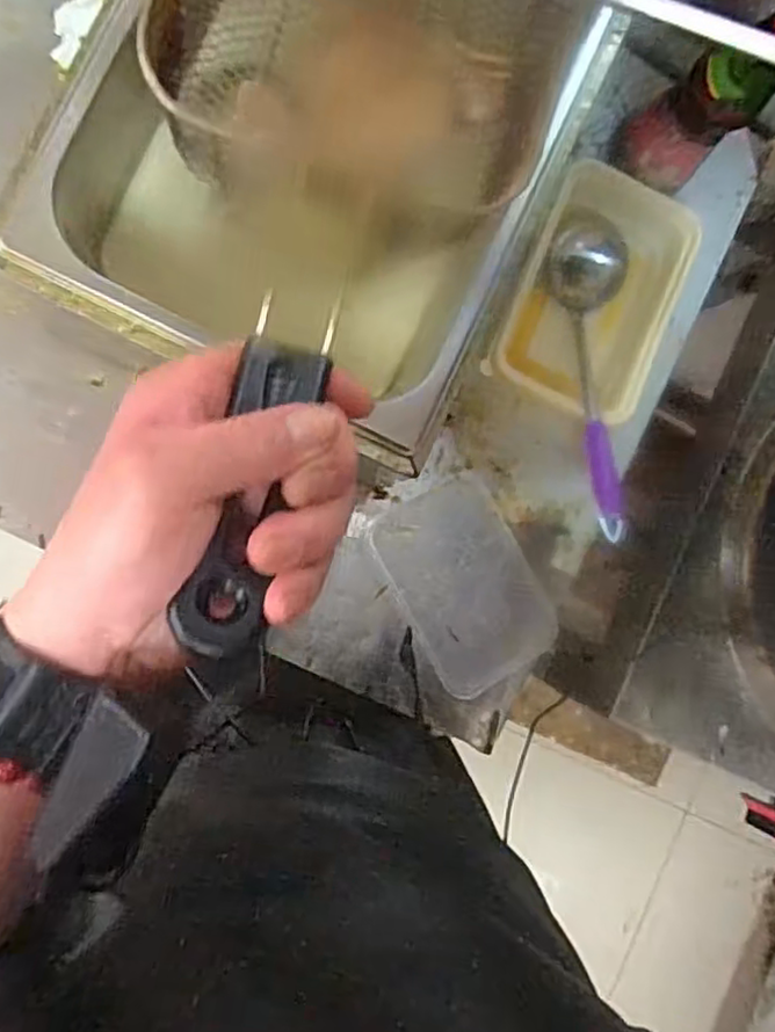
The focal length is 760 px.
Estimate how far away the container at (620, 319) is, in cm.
62.3
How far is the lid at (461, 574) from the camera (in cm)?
62.6
